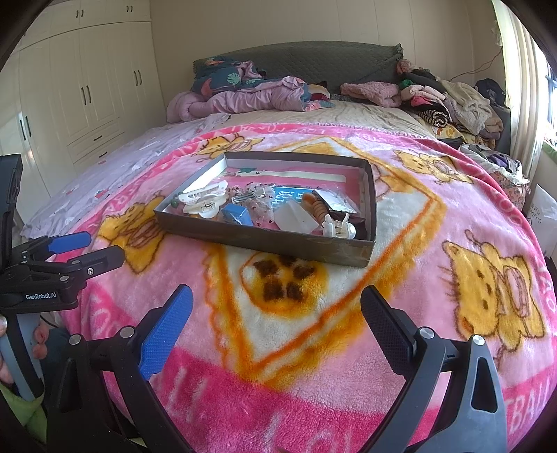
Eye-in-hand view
**Question:** Which object, the surface at (267, 121) or the surface at (331, 79), has more distance to the camera?
**Answer:** The surface at (331, 79).

**Question:** Work out how much farther the surface at (334, 195) lies from the camera than the surface at (232, 353) does.
**Answer:** About 112 millimetres.

**Question:** How much distance separates the camera from the surface at (406, 179)?
**Answer:** About 362 millimetres.

**Question:** Find the depth of the surface at (156, 68).
**Answer:** About 1915 millimetres.

**Question:** I'm wondering how far the surface at (331, 79) is from the surface at (157, 235).
**Answer:** About 1969 millimetres.

